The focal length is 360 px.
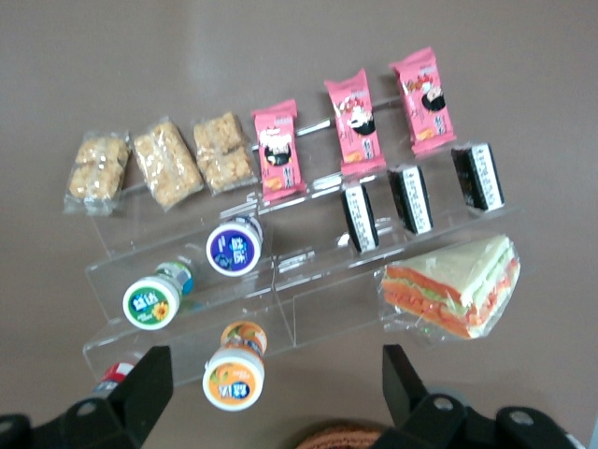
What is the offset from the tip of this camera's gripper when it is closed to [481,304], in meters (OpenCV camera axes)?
(0.168, 0.017, 0.163)

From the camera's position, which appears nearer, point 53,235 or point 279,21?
point 279,21

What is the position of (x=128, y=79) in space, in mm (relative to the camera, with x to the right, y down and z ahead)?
(-245, -204, 502)

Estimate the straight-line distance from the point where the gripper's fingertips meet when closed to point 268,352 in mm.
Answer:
441

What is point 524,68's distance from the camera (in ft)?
1.672

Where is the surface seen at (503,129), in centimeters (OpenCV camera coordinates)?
(29.2, -13.9, 52.2)

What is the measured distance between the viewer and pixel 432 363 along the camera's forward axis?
22.81 inches

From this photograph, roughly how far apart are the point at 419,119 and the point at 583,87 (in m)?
0.274

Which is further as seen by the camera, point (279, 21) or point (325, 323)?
point (325, 323)

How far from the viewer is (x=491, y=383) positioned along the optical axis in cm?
58.7

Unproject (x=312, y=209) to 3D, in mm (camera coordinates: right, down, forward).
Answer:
(14, -24, 534)

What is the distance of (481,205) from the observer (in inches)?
15.69

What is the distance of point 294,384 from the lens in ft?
1.900

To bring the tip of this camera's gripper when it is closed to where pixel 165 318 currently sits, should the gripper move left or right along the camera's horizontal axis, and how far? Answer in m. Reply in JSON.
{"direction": "left", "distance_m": 0.137}

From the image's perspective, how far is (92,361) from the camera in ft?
1.856

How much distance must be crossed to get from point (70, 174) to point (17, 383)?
0.358m

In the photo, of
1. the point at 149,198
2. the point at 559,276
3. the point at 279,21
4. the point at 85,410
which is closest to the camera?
the point at 85,410

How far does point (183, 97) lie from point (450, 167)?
0.396 metres

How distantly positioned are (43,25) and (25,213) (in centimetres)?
26.5

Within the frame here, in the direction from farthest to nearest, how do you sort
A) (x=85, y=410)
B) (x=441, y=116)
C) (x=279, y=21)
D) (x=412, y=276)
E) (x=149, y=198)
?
1. (x=149, y=198)
2. (x=279, y=21)
3. (x=441, y=116)
4. (x=412, y=276)
5. (x=85, y=410)

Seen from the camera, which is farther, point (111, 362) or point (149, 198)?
point (111, 362)

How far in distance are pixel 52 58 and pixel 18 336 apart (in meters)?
0.420

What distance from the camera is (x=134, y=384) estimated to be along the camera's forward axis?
0.356 ft

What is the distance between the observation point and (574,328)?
57.4 centimetres

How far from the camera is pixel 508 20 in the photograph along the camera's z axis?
499mm

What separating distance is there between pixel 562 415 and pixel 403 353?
0.677 m

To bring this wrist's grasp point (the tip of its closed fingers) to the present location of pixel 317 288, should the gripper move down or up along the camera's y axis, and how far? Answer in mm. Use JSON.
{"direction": "down", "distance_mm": 44}
